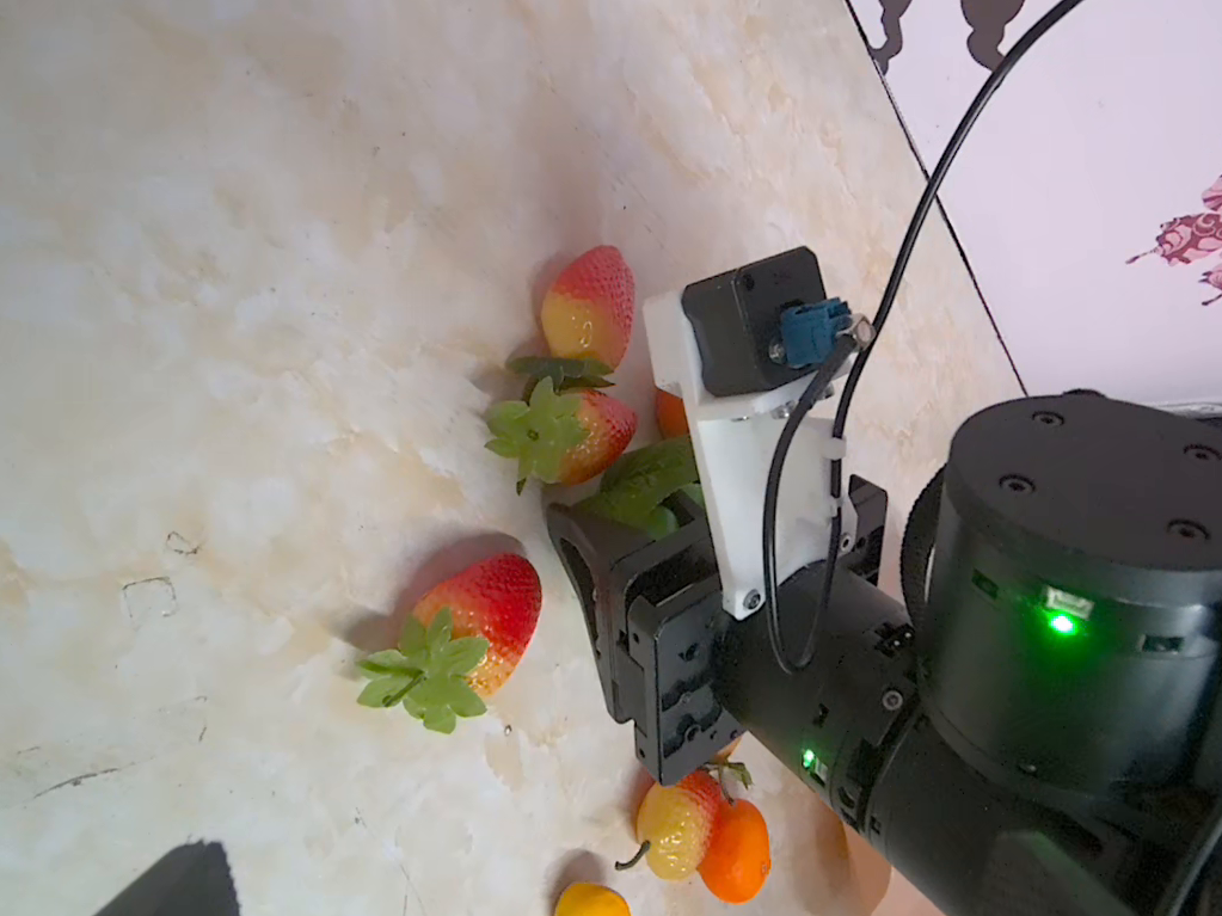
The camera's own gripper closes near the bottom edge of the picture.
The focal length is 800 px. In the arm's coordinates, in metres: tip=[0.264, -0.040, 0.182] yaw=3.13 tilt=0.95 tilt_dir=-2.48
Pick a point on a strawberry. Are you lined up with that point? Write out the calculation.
Strawberry: at (554, 430)
Going straight down, the gripper lands at: (120, 676)
Gap right in the picture ≈ 0.124 m
Gap up in the picture ≈ 0.065 m
Picture right, in the arm's axes = (cos(yaw), sin(yaw)) = (cos(3.13), sin(3.13)) = (-1.000, 0.012)
Picture up, in the arm's axes = (-sin(yaw), cos(yaw)) = (-0.012, -1.000)
Move = gap right × picture right + gap up × picture up = 0.124 × (-1.000, 0.012) + 0.065 × (-0.012, -1.000) = (-0.125, -0.064) m
Target = tip + move = (0.264, -0.040) + (-0.125, -0.064) = (0.139, -0.104) m
Length of the move = √((-0.125)² + (-0.064)²) = 0.140 m
Lined up (within 0.02 m)? 0.140 ≥ 0.02, so no
